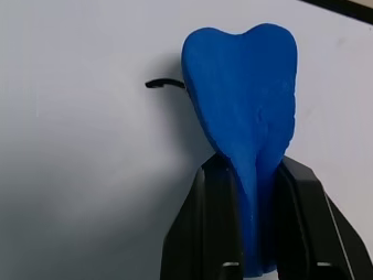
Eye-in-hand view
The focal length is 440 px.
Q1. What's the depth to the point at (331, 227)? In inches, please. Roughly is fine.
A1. Estimated at 4 in.

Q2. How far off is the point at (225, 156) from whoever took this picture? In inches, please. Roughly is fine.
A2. It's about 5 in away.

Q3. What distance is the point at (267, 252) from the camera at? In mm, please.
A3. I'd say 120 mm.

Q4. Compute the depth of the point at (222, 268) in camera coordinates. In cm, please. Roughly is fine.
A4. 8 cm.

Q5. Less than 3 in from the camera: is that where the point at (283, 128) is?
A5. no

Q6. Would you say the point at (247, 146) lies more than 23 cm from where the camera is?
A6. no

